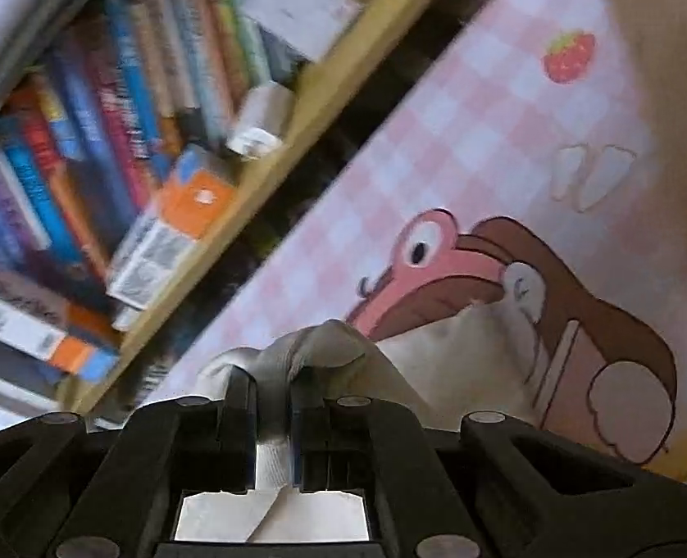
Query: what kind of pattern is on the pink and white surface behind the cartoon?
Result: checked, like gingham
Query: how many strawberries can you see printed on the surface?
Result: just one
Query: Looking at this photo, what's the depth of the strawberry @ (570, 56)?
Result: Approximately 31.7 cm.
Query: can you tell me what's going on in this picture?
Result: a black gripper is holding a pale piece of fabric over a pink and white surface with a cartoon on it, next to a shelf full of books.
